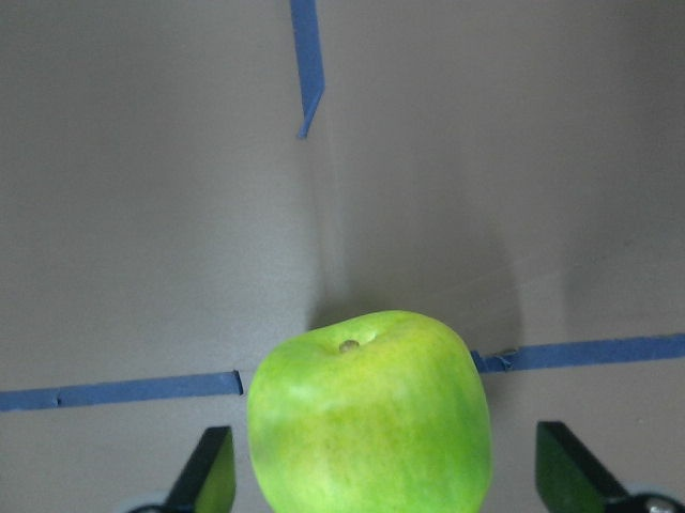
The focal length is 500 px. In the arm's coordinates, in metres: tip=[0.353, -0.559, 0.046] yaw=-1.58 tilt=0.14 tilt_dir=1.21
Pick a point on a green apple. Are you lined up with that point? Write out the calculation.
Green apple: at (369, 419)
Going straight down, the gripper lands at: (381, 435)
Offset right in the picture ≈ -0.002 m
Offset up in the picture ≈ 0.014 m
Picture right, in the arm's axes = (cos(yaw), sin(yaw)) = (cos(-1.58), sin(-1.58)) = (-0.009, -1.000)
Picture up, in the arm's axes = (-sin(yaw), cos(yaw)) = (1.000, -0.009)
Move = offset right × picture right + offset up × picture up = -0.002 × (-0.009, -1.000) + 0.014 × (1.000, -0.009) = (0.014, 0.002) m
Target = tip + move = (0.353, -0.559) + (0.014, 0.002) = (0.367, -0.557) m
Distance to move = √(0.014² + 0.002²) = 0.014 m
Lined up (within 0.02 m)? 0.014 < 0.02, so yes
